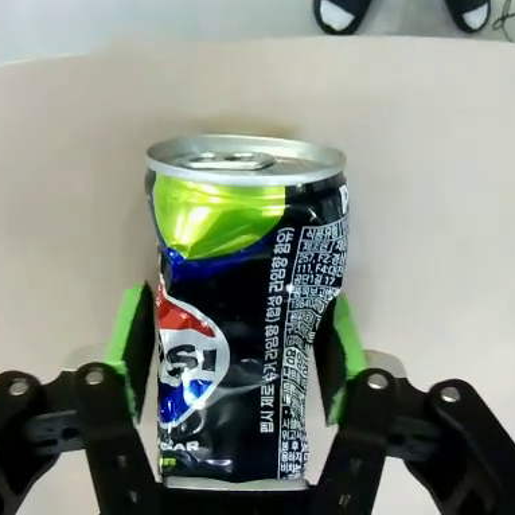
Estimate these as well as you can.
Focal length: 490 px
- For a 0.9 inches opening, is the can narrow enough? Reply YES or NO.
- NO
